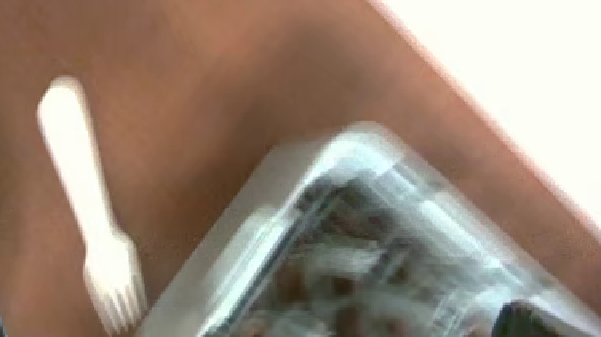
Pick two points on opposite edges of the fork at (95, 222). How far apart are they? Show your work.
Physical size: about 17.1 cm
Edges: (50, 85), (130, 326)
Size in the image = sqrt((130 - 50)^2 + (326 - 85)^2) = 254 px
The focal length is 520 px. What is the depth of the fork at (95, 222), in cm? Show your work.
Distance = focal length * physical size / size in the image = 520 * 17.1 / 254 = 35.0 cm
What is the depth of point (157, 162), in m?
0.366
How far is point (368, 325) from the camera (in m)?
0.375
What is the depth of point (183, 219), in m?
0.365
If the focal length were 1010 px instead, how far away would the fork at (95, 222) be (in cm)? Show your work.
Distance = focal length * physical size / size in the image = 1010 * 17.1 / 254 = 68.0 cm
